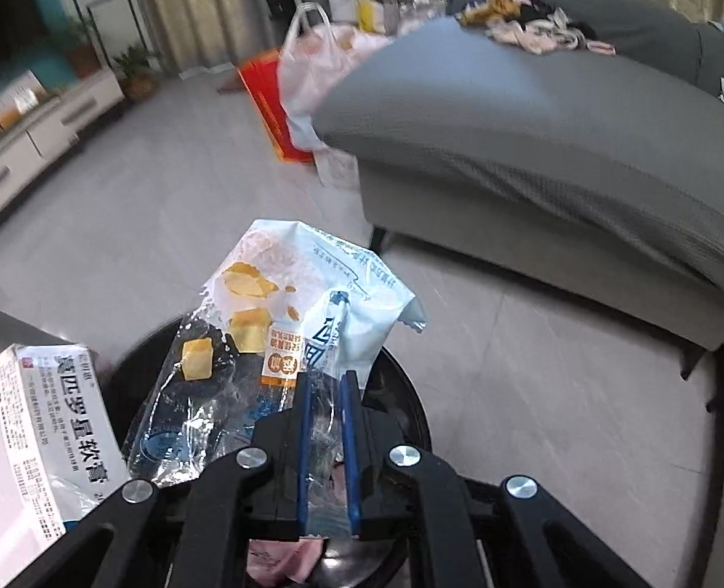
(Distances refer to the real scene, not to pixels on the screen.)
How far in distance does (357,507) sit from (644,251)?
0.532 meters

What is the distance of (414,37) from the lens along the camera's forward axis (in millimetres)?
681

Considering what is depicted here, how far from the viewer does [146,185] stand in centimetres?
117.9

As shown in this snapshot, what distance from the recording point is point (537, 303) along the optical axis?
28.49 inches

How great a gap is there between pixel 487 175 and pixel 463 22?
567mm

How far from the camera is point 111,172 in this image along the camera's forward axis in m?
1.300

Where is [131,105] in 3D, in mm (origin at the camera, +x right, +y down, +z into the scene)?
(-1384, -1156, 1790)

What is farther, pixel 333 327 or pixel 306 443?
pixel 333 327

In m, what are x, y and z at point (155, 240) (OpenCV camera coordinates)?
(-0.589, -0.153, 0.965)

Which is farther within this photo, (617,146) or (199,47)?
(199,47)

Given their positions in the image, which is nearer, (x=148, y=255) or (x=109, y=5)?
(x=148, y=255)

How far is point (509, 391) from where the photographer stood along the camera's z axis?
618 mm

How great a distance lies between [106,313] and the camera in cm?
80.9

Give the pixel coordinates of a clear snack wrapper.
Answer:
[273, 337]

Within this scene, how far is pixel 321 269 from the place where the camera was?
0.484 feet

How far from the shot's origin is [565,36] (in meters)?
0.642

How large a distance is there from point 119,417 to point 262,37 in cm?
217.1

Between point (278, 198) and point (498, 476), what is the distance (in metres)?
0.868
